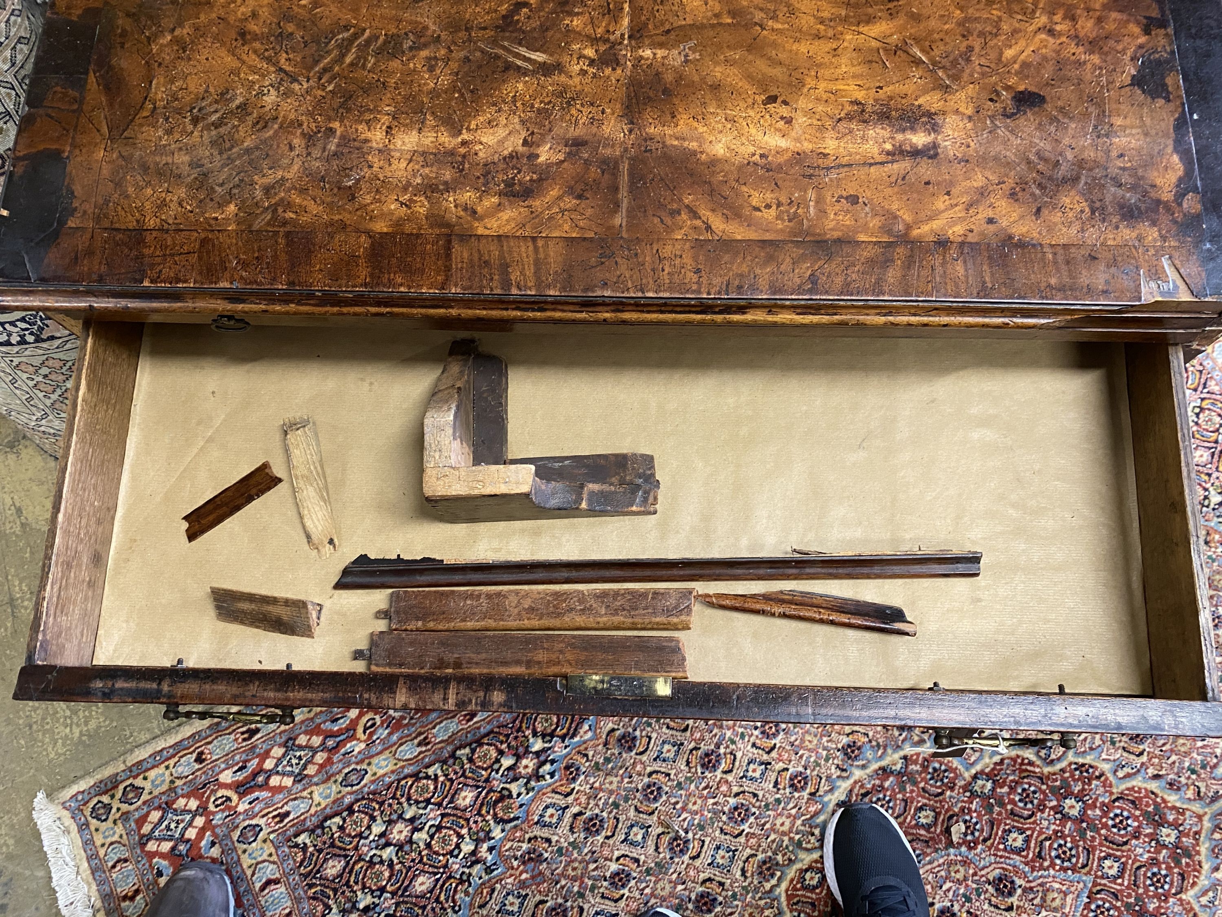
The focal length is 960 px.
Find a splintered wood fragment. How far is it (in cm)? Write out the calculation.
Location: (526, 653)
Opposite edges: (372, 651), (684, 655)
Size in the image = sqrt((684 - 372)**2 + (655 - 651)**2) = 312 px
Actual size ~ 23.9 cm
Distance = focal length * actual size / size in the image = 960 * 23.9 / 312 = 73.5 cm
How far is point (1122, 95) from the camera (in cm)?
69.1
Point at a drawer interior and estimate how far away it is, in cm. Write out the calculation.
Location: (719, 497)
Opposite edges: (77, 419), (1189, 548)
Size in the image = sqrt((1189 - 77)**2 + (548 - 419)**2) = 1119 px
Actual size ~ 92.3 cm
Distance = focal length * actual size / size in the image = 960 * 92.3 / 1119 = 79.2 cm
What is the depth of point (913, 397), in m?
0.800
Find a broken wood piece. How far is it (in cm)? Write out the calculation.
Location: (648, 571)
Opposite edges: (340, 576), (975, 561)
Size in the image = sqrt((975 - 340)**2 + (576 - 561)**2) = 635 px
Actual size ~ 50.8 cm
Distance = focal length * actual size / size in the image = 960 * 50.8 / 635 = 76.8 cm
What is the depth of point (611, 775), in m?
0.985
